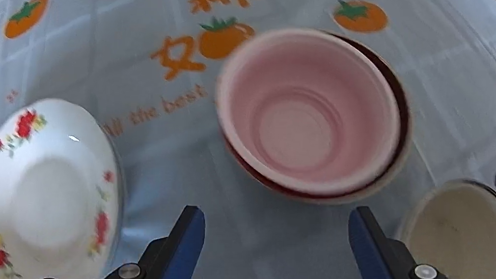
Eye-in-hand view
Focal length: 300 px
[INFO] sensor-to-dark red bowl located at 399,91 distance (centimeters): 19.7
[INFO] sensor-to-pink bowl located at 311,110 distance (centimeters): 23.6
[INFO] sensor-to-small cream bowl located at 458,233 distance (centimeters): 20.6
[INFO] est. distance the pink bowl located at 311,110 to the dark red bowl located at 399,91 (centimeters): 7.1
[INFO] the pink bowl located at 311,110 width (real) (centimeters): 12.6
